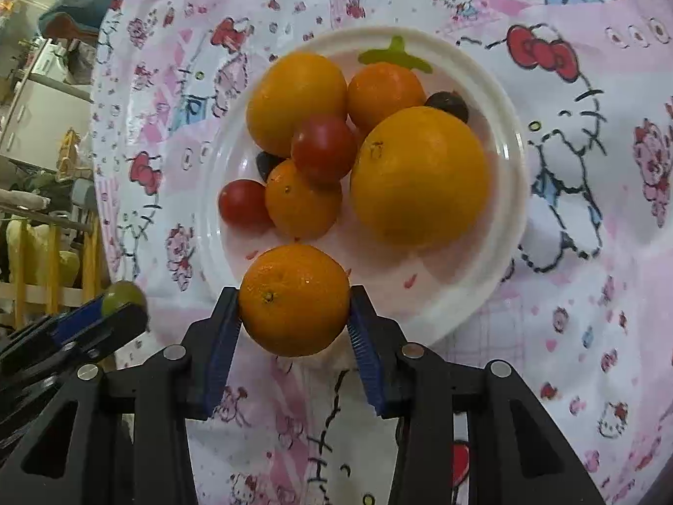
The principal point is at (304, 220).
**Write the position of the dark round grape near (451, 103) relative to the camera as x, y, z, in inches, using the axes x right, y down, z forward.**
[2.9, -2.1, 4.7]

